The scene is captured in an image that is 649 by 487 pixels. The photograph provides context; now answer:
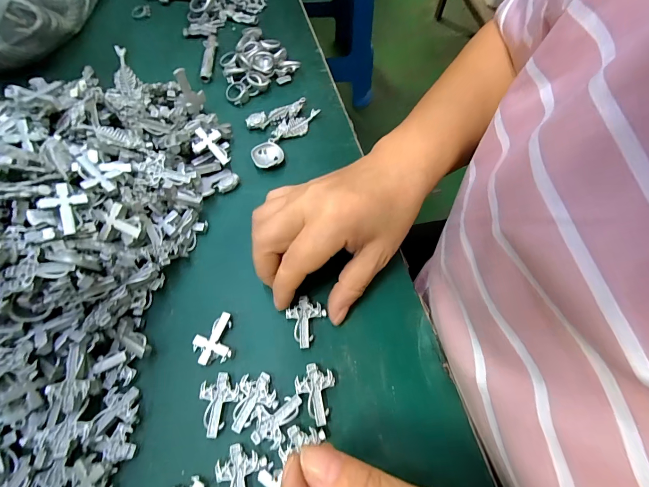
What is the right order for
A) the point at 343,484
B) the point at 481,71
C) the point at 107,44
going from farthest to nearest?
the point at 107,44 → the point at 481,71 → the point at 343,484

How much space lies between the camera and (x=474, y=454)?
20.7 centimetres

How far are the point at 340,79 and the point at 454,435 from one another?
3.958 ft

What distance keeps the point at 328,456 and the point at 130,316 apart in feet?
0.533

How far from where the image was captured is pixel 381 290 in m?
0.246

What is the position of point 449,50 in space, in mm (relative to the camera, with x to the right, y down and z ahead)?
(531, -822, 1424)

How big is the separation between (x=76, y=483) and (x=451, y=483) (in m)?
0.211

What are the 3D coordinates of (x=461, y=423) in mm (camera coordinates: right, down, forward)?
(88, 116, 216)

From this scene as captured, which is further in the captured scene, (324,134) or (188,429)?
(324,134)

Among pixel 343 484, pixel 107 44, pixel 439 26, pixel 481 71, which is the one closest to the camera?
pixel 343 484

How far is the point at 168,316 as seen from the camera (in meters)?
0.234

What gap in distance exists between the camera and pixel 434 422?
215 millimetres

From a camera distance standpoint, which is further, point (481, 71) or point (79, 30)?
point (79, 30)

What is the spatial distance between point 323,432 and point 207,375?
82 millimetres

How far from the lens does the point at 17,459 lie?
190 millimetres

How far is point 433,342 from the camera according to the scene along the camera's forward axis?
0.764 ft

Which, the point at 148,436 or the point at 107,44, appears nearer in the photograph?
the point at 148,436

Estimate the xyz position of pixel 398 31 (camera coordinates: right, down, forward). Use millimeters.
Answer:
(325, -932, 1471)

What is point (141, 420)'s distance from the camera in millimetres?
206

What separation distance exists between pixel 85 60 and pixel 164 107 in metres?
0.158

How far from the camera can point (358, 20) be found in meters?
1.036

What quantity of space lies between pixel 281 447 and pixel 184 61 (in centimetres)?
37.4

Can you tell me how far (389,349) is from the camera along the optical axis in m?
0.231
